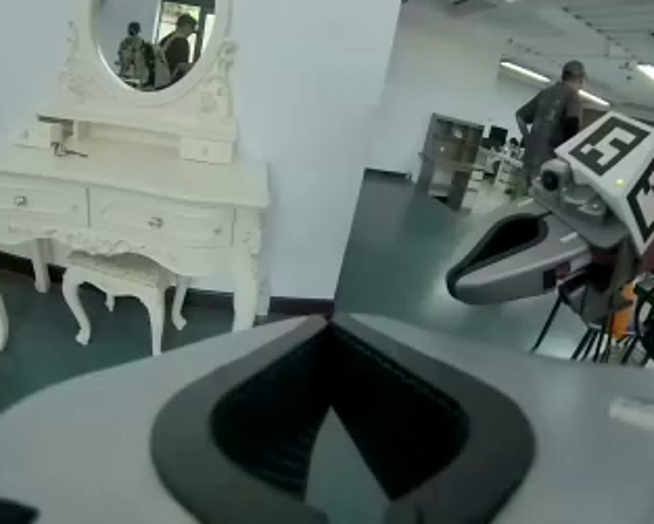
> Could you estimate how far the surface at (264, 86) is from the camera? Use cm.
Approx. 104.2 centimeters
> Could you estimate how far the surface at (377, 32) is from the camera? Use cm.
Approx. 101.0 centimeters
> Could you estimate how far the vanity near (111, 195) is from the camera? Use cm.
Approx. 75.0 centimeters
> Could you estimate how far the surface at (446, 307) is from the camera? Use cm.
Approx. 193.3 centimeters
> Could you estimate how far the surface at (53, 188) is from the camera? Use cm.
Approx. 70.0 centimeters
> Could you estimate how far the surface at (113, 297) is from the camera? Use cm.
Approx. 139.1 centimeters
